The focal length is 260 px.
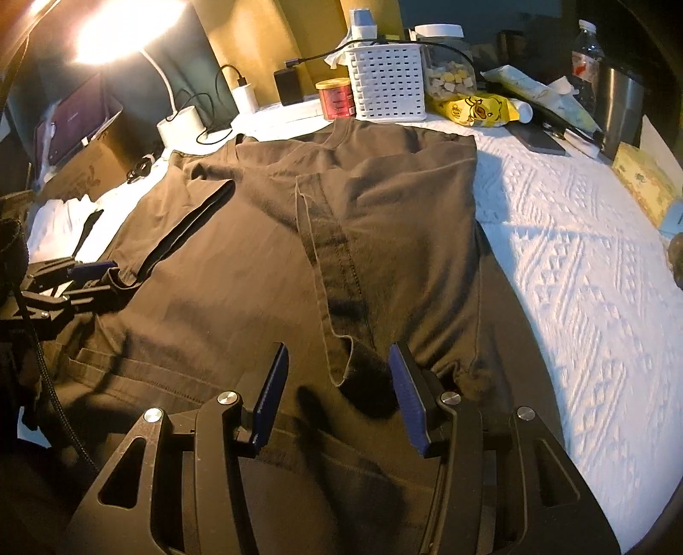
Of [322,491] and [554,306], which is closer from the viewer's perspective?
[322,491]

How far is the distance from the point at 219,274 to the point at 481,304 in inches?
6.98

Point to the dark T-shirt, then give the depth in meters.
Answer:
(264, 273), 0.176 meters

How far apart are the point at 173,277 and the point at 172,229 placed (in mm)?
64

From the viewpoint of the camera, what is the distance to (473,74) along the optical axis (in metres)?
0.233

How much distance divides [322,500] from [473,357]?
95 mm

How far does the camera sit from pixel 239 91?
344 mm

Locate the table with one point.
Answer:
(576,264)

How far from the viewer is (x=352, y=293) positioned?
0.141 m

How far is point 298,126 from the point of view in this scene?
359 millimetres

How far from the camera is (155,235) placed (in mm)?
238

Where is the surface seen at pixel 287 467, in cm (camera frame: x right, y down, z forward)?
(-2.3, 8.8, 9.8)

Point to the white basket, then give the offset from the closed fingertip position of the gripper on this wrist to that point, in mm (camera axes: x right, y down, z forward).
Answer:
(386, 84), offset (61, -286, 137)

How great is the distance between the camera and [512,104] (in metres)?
0.236

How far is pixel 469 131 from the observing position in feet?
0.870

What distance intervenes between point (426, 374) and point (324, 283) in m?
0.077

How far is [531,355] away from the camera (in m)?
0.108

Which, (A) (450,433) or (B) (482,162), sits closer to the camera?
(A) (450,433)

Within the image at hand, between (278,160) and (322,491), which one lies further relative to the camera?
(278,160)

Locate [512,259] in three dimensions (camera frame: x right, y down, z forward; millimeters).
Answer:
(116, -13, 147)
